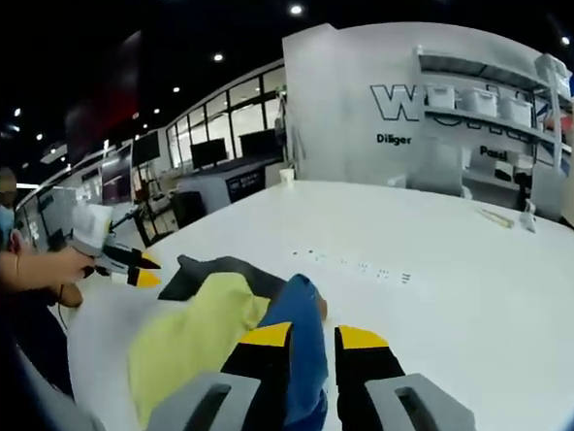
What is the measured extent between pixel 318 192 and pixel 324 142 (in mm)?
1920

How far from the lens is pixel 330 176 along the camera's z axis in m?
2.677

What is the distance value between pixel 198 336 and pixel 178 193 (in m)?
2.912

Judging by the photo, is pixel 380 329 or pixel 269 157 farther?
pixel 269 157

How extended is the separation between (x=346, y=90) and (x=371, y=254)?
8.254 feet

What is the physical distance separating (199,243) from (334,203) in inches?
18.32

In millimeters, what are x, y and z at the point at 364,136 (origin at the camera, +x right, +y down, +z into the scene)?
(935, -1006, 2307)

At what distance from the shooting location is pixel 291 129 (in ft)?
8.127

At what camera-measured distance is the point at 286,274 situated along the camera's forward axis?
1.246 feet

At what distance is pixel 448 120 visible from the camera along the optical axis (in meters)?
1.604

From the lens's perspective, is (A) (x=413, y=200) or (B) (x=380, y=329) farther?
(A) (x=413, y=200)

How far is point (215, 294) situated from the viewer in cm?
30.5

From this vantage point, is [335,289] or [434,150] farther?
[434,150]

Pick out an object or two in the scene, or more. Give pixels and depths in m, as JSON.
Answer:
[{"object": "garment", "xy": [195, 328], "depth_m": 0.246}]

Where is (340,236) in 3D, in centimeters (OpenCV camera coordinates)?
(13.1, 5.0, 48.6)

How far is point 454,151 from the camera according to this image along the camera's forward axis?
1196 mm

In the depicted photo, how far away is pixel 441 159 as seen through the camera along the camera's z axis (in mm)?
1291

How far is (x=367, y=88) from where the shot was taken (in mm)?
2050
